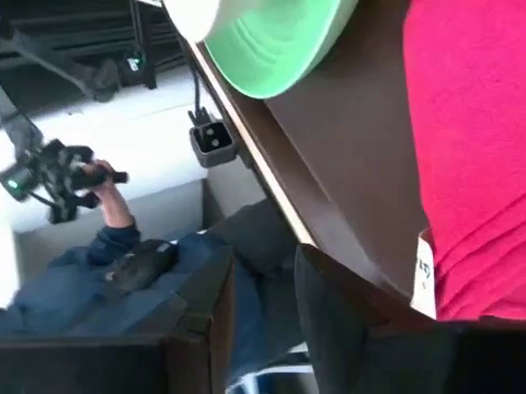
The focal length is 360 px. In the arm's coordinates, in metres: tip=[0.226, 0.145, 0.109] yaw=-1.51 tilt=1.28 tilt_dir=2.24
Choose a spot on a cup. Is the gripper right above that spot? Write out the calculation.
Cup: at (202, 18)
Spot straight below the gripper: (516, 172)
Error right in the picture ≈ -0.160 m
Error up in the picture ≈ -0.006 m, after correcting for the viewing angle (in raw pixels, the point is above the landing spot)
Picture right, in the arm's axes = (cos(yaw), sin(yaw)) = (cos(-1.51), sin(-1.51)) = (0.061, -0.998)
Picture up, in the arm's axes = (-sin(yaw), cos(yaw)) = (0.998, 0.061)
Move = error right × picture right + error up × picture up = -0.160 × (0.061, -0.998) + (-0.006) × (0.998, 0.061) = (-0.016, 0.159) m
New position = tip + move = (0.226, 0.145) + (-0.016, 0.159) = (0.210, 0.304) m
Distance to move = √((-0.016)² + 0.159²) = 0.160 m
Lined up (within 0.02 m)? 0.160 ≥ 0.02, so no
